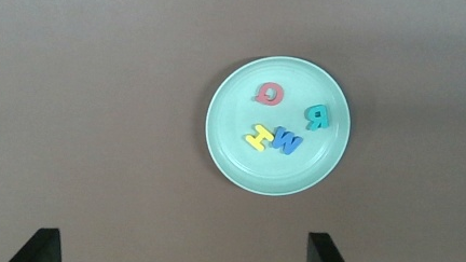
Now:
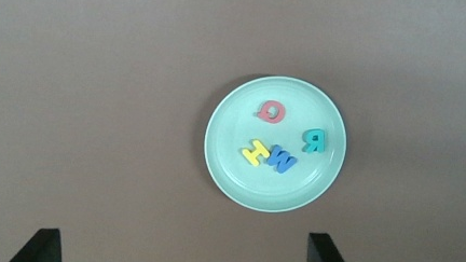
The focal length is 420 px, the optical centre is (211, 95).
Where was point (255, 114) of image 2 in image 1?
[253, 99]
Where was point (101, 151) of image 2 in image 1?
[105, 157]
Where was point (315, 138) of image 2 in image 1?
[318, 114]
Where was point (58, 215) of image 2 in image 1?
[69, 223]
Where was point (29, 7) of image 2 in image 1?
[11, 22]
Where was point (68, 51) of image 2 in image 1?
[56, 61]
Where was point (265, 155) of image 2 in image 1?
[270, 139]
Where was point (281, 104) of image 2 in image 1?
[278, 84]
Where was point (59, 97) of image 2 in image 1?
[55, 109]
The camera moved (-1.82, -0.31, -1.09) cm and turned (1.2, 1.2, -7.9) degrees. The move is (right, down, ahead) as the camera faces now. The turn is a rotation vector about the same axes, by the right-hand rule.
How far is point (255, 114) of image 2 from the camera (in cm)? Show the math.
Match in image 1: (253, 99)
Lens distortion: small
With the camera's turn undone = (253, 99) rotated by (-1.2, -1.2, 7.9) degrees = (243, 113)
Disparity in x = 243 - 255 = -12 px
Pixels from centre = 243 - 211 = 32 px
Depth = (focal length · move right - pixels from centre · move ahead) / disparity = (420 · (-1.82) - 32 · (-1.09)) / (-12) = (-764.4 - (-34.88)) / (-12) = -729.52 / (-12) = 60.8 cm
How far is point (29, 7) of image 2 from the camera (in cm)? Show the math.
Match in image 1: (11, 22)
Lens distortion: small
With the camera's turn undone = (11, 22) rotated by (-1.2, -1.2, 7.9) degrees = (12, 3)
Disparity in x = 12 - 29 = -17 px
Pixels from centre = 12 - 211 = -199 px
Depth = (focal length · move right - pixels from centre · move ahead) / disparity = (420 · (-1.82) - (-199) · (-1.09)) / (-17) = (-764.4 - 216.91) / (-17) = -981.31 / (-17) = 57.7 cm
